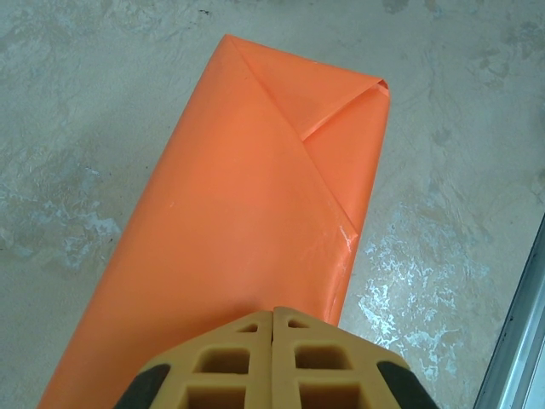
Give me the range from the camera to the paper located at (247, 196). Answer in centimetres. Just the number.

10.2

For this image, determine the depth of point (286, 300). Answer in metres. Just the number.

0.095

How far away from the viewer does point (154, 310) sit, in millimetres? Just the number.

90

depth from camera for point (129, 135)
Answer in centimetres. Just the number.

26.2

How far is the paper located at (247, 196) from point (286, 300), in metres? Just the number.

0.033

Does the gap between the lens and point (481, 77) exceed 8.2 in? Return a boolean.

True

